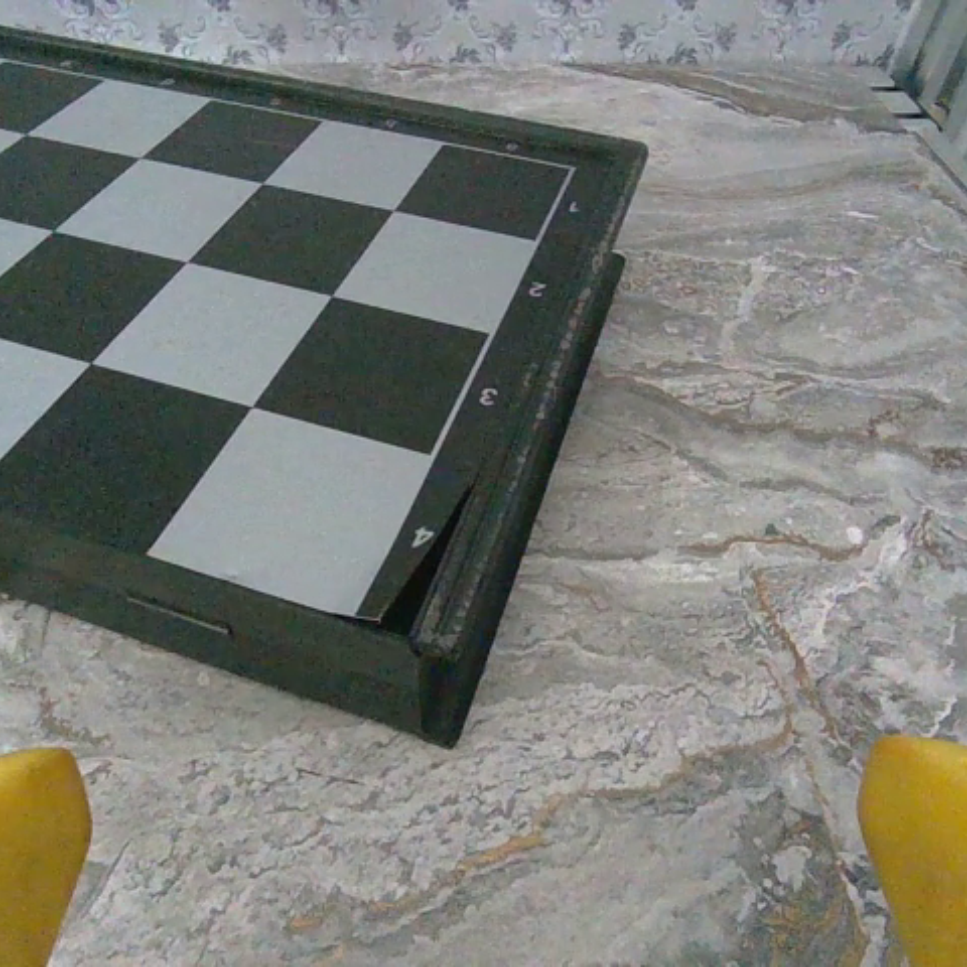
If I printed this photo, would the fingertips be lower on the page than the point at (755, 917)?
No.
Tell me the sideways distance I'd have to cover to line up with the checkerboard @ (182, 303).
Looks like 6.8 centimetres left.
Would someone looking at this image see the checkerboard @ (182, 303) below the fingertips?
No.
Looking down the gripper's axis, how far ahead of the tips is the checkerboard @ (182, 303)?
11.8 centimetres.
